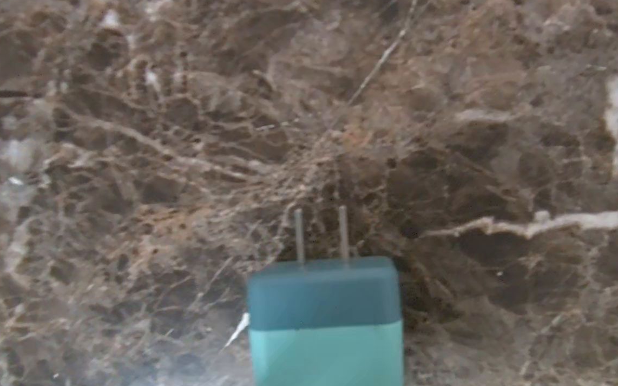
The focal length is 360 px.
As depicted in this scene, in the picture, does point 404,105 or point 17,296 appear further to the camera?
point 17,296

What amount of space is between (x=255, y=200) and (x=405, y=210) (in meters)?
0.049

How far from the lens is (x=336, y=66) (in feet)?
0.387

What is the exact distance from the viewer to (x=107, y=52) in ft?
0.429

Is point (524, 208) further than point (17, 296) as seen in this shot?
No

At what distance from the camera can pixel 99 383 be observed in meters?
0.132

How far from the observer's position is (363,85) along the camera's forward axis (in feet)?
0.382

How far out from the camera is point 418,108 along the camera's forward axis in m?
0.113

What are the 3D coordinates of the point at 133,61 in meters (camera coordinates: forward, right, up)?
(0.129, -0.055, 0.038)

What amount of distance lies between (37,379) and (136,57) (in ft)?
0.360

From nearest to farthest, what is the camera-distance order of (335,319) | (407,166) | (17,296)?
(335,319) → (407,166) → (17,296)

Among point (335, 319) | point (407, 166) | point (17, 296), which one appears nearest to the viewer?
point (335, 319)

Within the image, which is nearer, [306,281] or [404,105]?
[306,281]

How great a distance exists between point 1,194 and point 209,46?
85 mm

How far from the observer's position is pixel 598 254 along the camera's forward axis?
10.3cm

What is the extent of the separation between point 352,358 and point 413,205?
0.159 ft

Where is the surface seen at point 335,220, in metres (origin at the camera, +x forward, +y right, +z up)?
(0.118, 0.009, -0.009)

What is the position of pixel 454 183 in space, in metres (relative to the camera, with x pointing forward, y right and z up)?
(0.111, 0.047, 0.003)

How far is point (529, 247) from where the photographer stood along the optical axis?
0.351ft

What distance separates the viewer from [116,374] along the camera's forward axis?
0.131m

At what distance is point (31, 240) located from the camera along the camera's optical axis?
136 mm

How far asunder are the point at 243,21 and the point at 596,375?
156 millimetres
